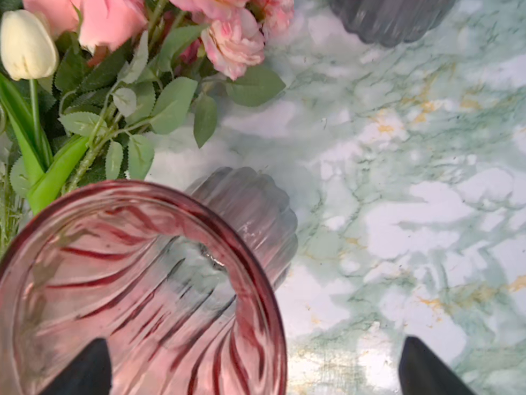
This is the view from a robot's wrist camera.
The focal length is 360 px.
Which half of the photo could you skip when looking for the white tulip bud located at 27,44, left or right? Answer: right
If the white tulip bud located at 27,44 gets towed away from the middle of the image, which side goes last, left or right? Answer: right
